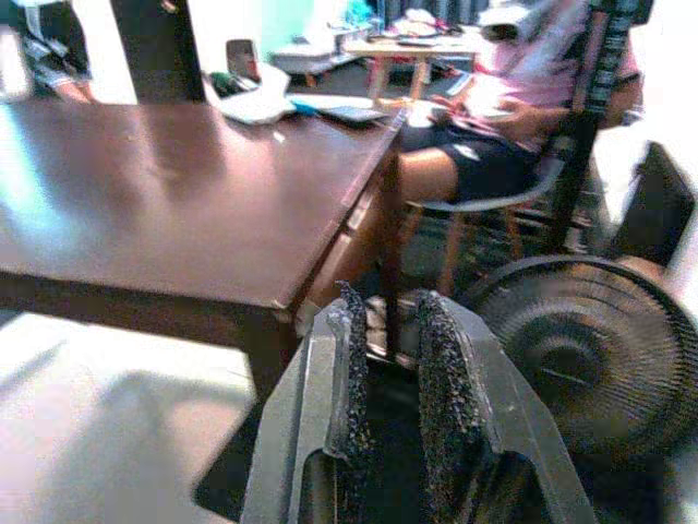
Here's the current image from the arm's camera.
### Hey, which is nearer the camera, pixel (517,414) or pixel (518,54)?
pixel (517,414)

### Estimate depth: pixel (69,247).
46.0 cm

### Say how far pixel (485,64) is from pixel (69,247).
107.5 cm

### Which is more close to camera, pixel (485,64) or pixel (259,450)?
pixel (259,450)

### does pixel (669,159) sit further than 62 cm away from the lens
yes

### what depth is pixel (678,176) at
102.7 cm

